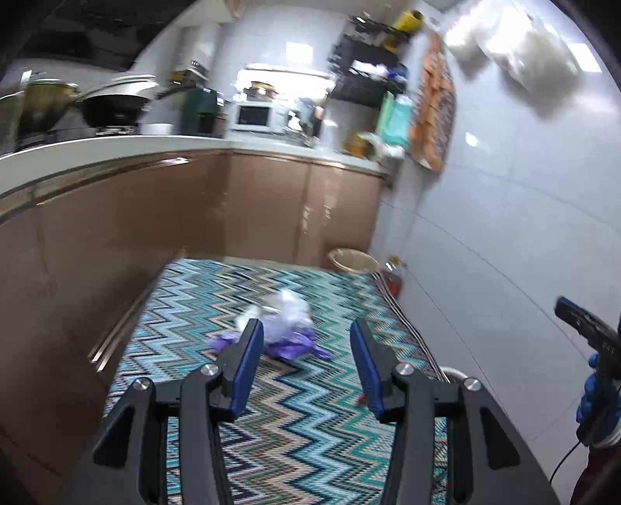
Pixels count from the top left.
From the viewpoint of this photo, the spot at (362,431) is 0.27 m away.
Seen from the camera, the spot at (196,121) lies at a depth of 1.06 m.
The spot at (329,213) is at a depth of 1.39 m.
The nearer to the camera, of the spot at (302,154) and the spot at (404,138), is the spot at (404,138).
The range from the camera to the spot at (261,294) is 0.54 m.
The real-world distance between the spot at (261,294) and the spot at (196,121) is approximately 1.13 m.
The distance separating the spot at (362,431) and the spot at (404,138) is roughly 1.16 m.
